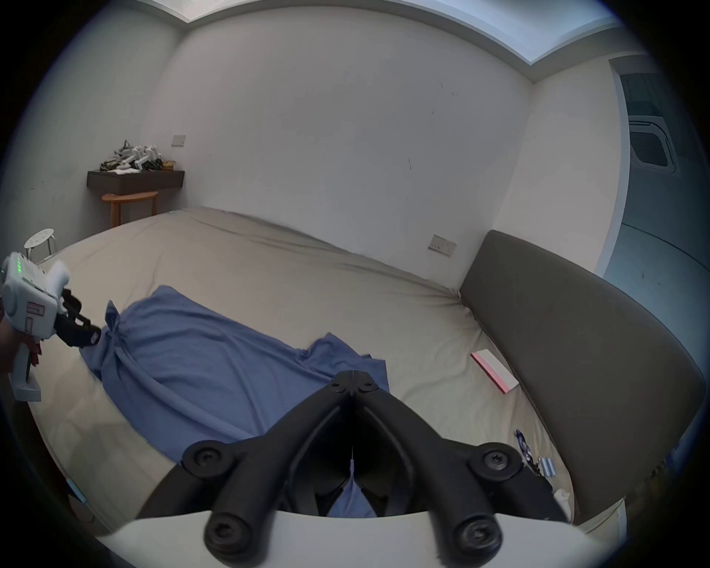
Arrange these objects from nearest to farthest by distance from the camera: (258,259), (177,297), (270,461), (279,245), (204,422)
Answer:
(270,461) < (204,422) < (177,297) < (258,259) < (279,245)

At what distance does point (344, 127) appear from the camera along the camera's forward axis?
1.025 meters

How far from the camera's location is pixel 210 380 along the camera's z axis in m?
0.315

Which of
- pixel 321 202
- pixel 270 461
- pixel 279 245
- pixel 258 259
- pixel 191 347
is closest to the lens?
pixel 270 461

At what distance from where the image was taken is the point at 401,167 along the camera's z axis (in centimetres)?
110.8

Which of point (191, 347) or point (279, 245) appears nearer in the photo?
point (191, 347)

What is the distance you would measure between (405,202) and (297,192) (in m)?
0.669

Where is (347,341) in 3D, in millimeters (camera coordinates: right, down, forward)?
(-20, 159, 571)

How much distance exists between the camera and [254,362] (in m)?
0.396

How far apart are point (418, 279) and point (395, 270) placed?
6.75 inches

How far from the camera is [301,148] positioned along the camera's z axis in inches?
42.81

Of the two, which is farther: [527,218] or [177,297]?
[527,218]

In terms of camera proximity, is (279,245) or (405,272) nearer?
(279,245)

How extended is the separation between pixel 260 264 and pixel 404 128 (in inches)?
43.64

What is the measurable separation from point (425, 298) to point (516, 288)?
0.474 m

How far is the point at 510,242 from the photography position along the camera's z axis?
92.9 cm

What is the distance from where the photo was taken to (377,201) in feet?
3.945

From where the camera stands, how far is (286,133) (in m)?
1.047

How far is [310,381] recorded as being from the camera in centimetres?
40.7

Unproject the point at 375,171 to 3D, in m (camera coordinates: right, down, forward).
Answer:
(0.121, -0.671, 1.129)

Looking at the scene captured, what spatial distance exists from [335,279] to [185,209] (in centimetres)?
119.7

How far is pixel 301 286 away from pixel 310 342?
0.955 feet

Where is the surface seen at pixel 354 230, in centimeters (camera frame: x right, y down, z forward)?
(-0.6, -33.4, 128.2)
